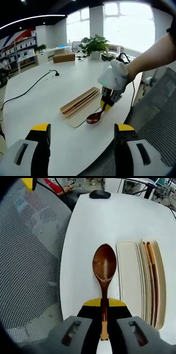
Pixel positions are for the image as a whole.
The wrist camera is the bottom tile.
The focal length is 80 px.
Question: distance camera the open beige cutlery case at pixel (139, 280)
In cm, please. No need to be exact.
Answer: 14 centimetres.

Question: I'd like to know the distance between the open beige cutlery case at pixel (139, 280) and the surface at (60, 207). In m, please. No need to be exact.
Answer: 0.31 metres.

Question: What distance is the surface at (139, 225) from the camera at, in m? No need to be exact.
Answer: 0.18 metres.

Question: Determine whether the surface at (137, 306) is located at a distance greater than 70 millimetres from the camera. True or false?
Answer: True.

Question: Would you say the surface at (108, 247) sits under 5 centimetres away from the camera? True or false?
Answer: False.

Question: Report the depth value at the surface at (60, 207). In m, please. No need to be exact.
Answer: 0.19 metres.

